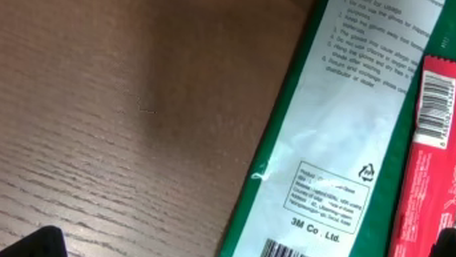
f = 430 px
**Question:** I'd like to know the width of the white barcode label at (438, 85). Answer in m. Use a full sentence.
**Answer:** For the white barcode label at (438, 85), the width is 0.015m.

